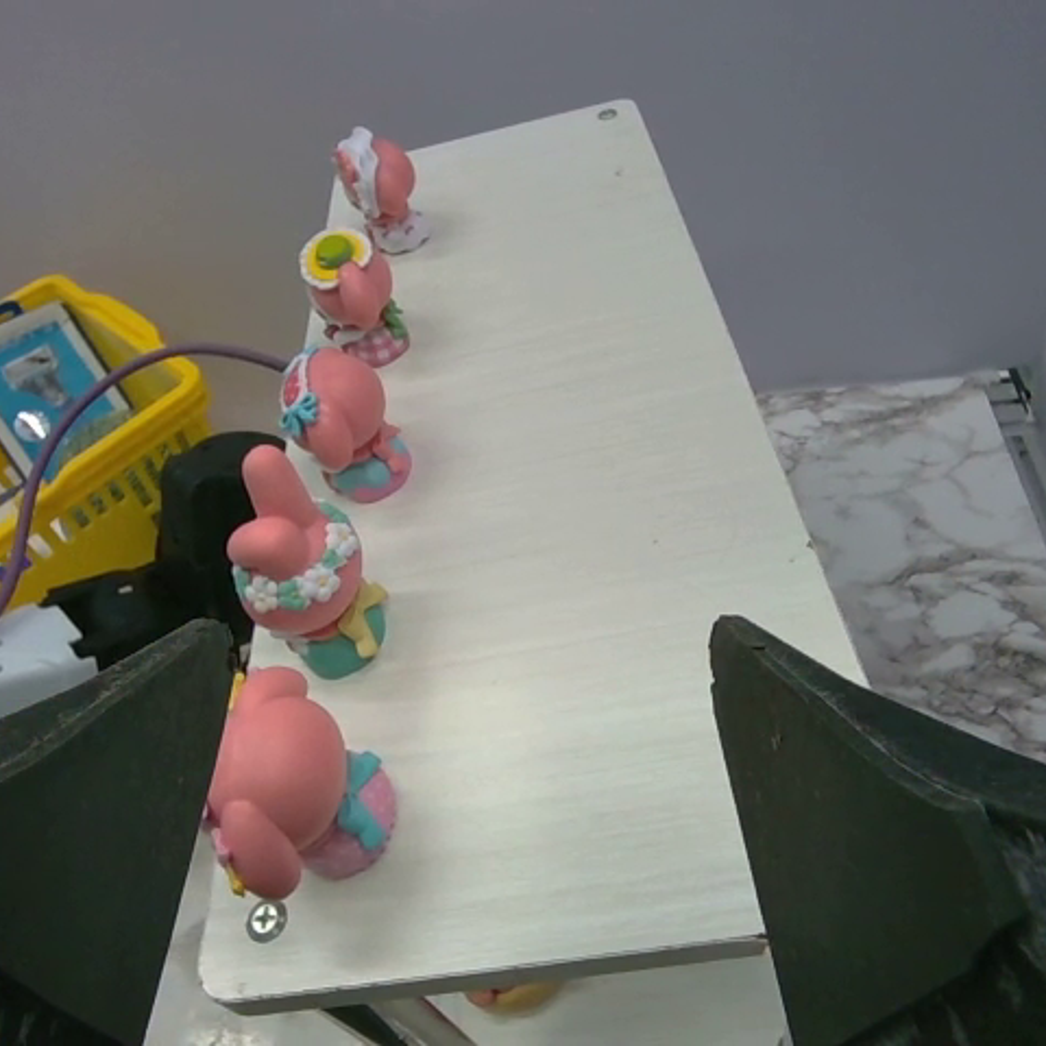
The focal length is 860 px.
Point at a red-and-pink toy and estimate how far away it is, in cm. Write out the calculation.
Pixel: (332, 393)
Edge pixels: (294, 357), (398, 487)
Span in pixels = √((398 - 294)² + (487 - 357)²) = 166 px
Physical span ≈ 6.4 cm
Distance from the camera = focal length × physical span / span in pixels = 860 × 6.4 / 166 = 33.2 cm
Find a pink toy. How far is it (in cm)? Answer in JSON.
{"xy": [299, 800], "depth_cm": 21.1}
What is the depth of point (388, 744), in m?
0.27
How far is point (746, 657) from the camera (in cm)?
12.7
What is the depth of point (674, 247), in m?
0.42
